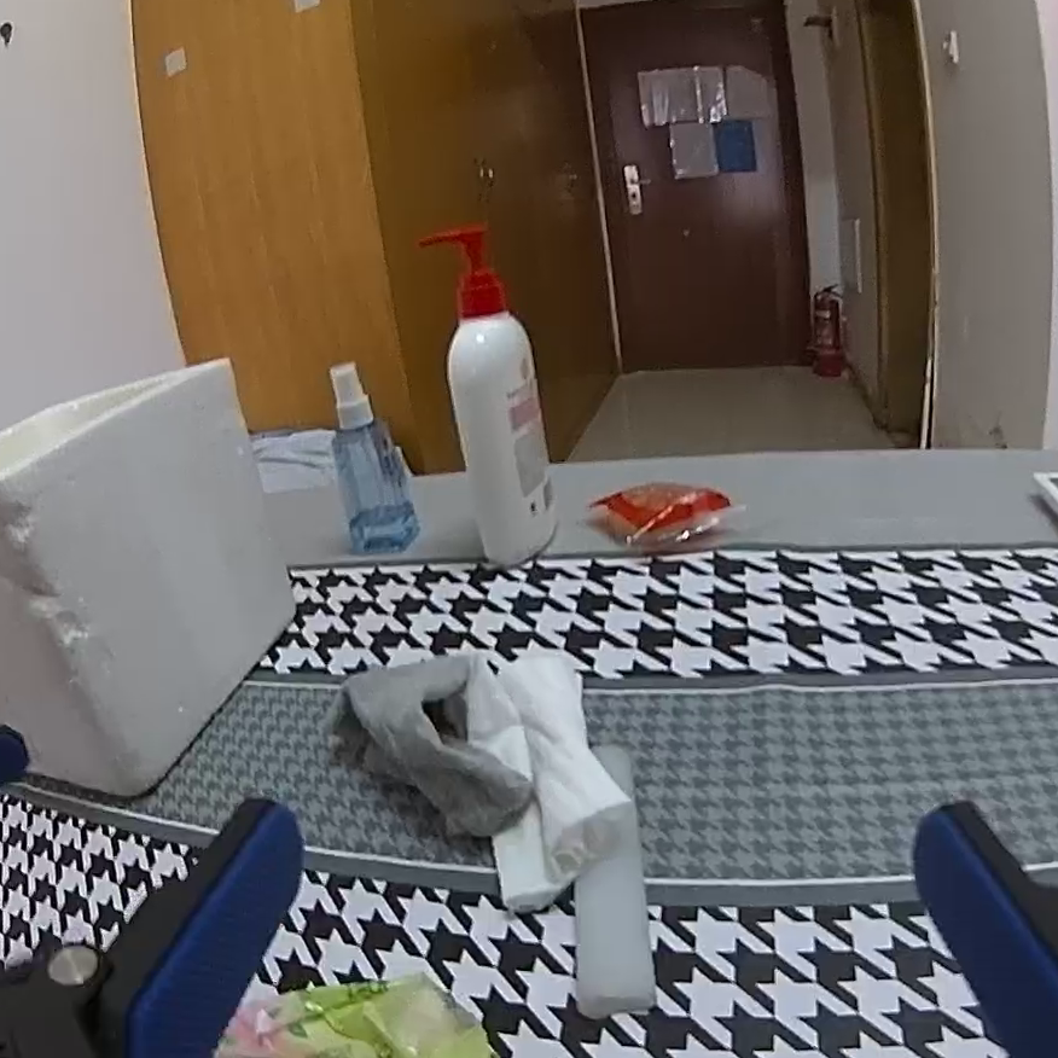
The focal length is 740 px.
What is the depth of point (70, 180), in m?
1.049
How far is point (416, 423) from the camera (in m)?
1.538
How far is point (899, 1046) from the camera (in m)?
0.167
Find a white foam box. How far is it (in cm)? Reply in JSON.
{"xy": [85, 580], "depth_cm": 25.5}
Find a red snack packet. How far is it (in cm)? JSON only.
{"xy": [641, 515], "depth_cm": 44.0}
